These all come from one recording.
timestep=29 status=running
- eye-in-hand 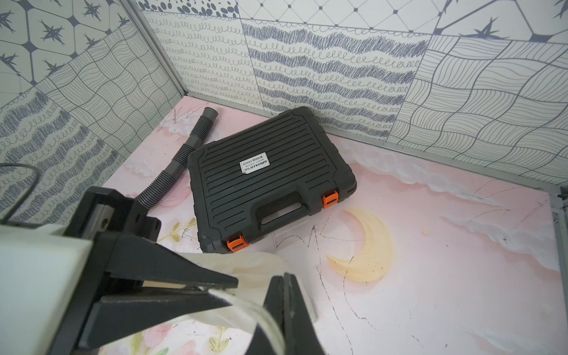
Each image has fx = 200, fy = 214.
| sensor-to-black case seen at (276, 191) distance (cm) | 45 |
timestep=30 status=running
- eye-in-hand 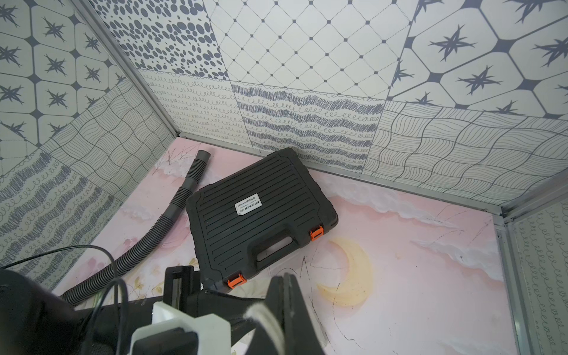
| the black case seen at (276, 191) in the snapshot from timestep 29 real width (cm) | 36 |
